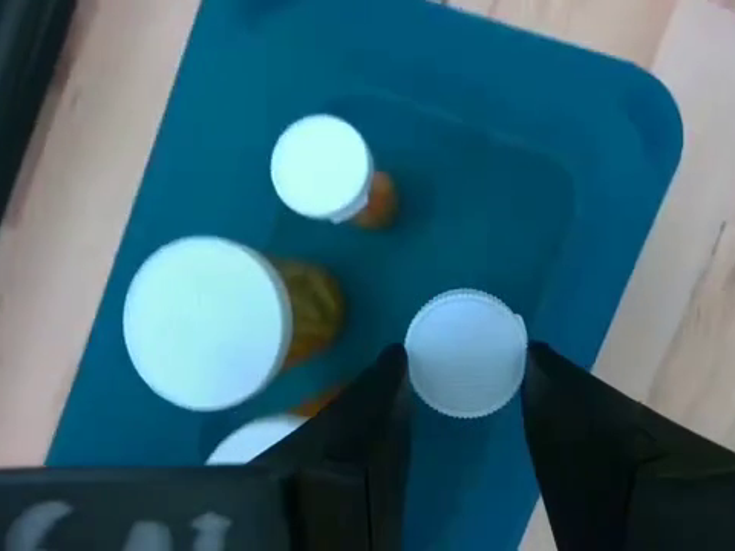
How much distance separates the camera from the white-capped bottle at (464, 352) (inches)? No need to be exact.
Approx. 4 inches
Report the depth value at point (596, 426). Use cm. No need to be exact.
Approx. 6 centimeters
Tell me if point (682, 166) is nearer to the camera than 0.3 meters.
Yes
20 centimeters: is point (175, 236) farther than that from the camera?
No
